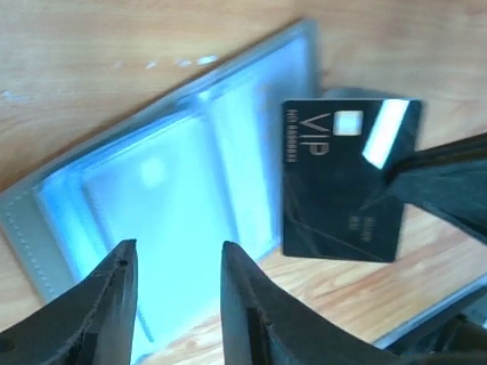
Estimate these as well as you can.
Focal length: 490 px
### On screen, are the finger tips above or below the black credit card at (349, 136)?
Below.

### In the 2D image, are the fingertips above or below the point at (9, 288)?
Above.

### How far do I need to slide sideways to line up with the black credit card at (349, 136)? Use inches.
2.7 in to the right.

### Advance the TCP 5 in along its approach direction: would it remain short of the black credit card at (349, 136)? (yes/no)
No.

